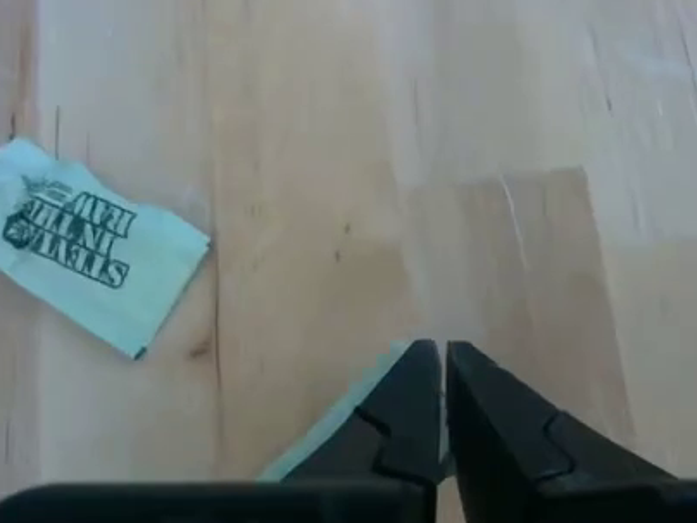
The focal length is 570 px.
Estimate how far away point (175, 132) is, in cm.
14.0
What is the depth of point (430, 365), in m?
0.096
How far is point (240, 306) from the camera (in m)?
0.130
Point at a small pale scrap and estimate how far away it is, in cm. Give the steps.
Location: (102, 252)
Edges: (28, 291), (99, 182)
Span in pixels = sqrt((99 - 28)^2 + (291 - 182)^2) = 130 px
Real span ≈ 3.0 cm
Depth = focal length * real span / span in pixels = 570 * 3.0 / 130 = 13.2 cm
